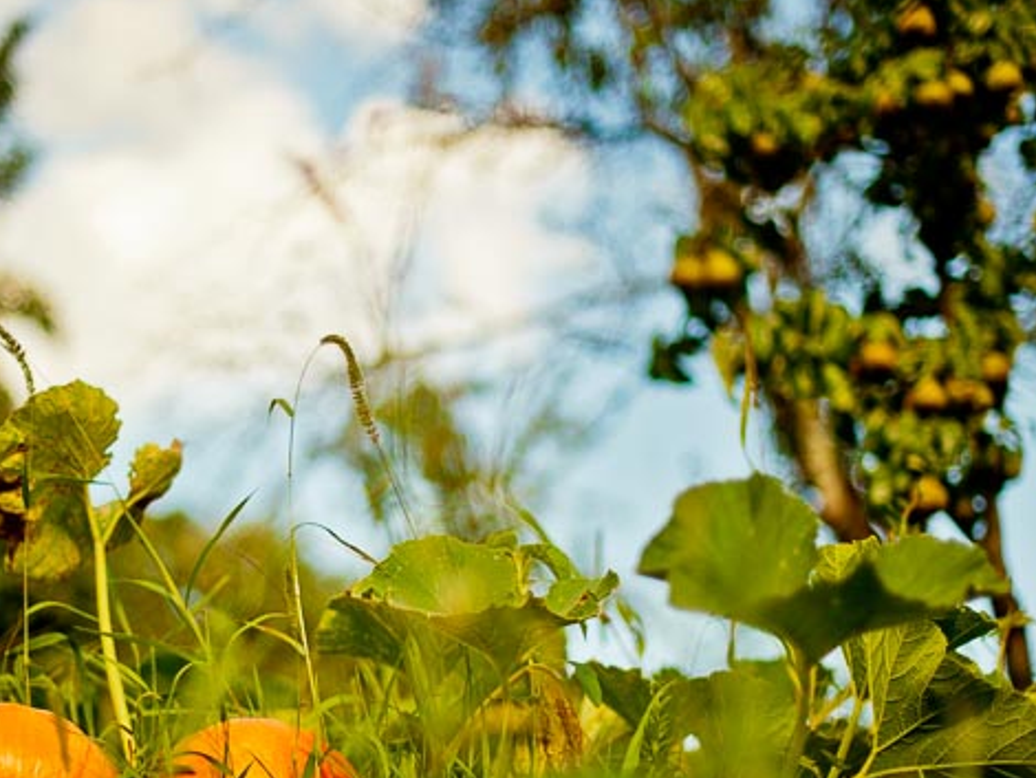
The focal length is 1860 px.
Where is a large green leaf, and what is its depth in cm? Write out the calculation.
Pixel: (799, 578)
Edges: (653, 543), (997, 587)
Apparent size = sqrt((997 - 653)**2 + (587 - 543)**2) = 347 px
Real size ~ 27.8 cm
Distance from the camera = focal length * real size / apparent size = 1860 * 27.8 / 347 = 149.0 cm
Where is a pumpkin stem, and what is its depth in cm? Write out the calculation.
Pixel: (106, 631)
Edges: (84, 483), (128, 765)
Apparent size = sqrt((128 - 84)**2 + (765 - 483)**2) = 285 px
Real size ~ 34.7 cm
Distance from the camera = focal length * real size / apparent size = 1860 * 34.7 / 285 = 226.5 cm
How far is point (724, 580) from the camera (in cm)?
148.2
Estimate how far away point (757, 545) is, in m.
1.48
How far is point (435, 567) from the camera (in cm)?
208.4
